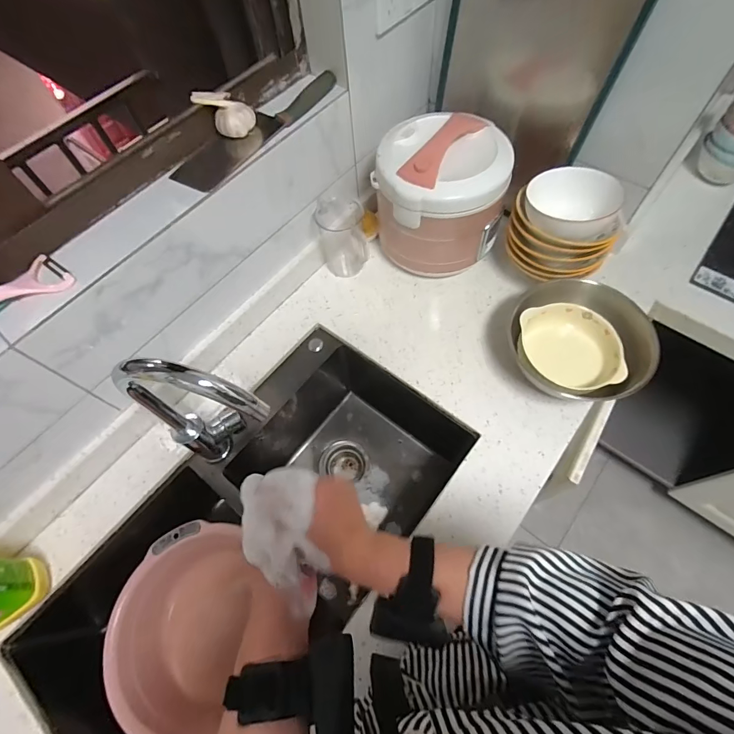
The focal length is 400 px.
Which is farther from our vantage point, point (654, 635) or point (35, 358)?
point (35, 358)

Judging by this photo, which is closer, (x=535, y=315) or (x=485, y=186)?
(x=485, y=186)

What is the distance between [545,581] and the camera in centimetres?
31.4

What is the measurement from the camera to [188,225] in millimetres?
557

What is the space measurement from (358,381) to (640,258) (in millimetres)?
630

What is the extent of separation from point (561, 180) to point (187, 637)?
1.033 metres

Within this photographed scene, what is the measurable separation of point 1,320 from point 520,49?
2.923ft

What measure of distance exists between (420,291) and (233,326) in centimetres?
36.8

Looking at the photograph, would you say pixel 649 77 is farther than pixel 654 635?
Yes

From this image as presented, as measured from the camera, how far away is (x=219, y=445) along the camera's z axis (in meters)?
0.666

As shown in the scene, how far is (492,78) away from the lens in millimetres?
767

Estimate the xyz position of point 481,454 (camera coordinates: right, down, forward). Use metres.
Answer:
(0.188, 0.142, 0.659)

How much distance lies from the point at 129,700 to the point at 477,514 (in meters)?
0.607

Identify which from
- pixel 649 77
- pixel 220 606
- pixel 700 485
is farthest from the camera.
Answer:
pixel 700 485

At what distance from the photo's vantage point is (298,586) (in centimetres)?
35.6

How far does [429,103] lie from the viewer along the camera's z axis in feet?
2.826

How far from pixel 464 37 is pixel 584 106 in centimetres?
27.2

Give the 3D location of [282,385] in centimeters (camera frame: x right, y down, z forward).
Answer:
(-16.0, 3.4, 76.0)

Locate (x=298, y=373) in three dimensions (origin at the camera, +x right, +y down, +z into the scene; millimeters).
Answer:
(-132, 13, 772)

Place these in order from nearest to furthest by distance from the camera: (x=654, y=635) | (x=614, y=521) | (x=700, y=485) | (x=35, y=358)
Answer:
(x=654, y=635) → (x=35, y=358) → (x=700, y=485) → (x=614, y=521)

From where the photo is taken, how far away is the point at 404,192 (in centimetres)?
64.4

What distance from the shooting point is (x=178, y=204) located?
1.899 feet

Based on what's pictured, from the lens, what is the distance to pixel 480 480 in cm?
63.8
